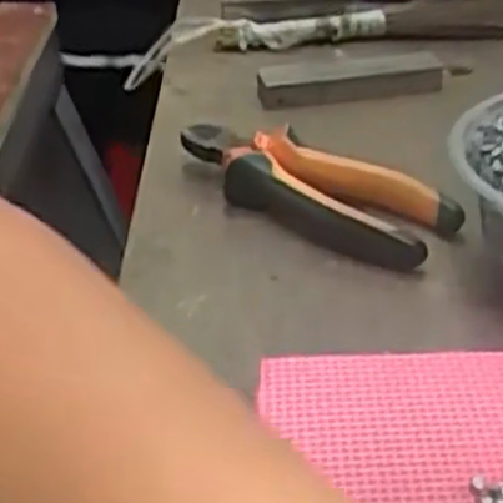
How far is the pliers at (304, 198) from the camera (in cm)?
45.1
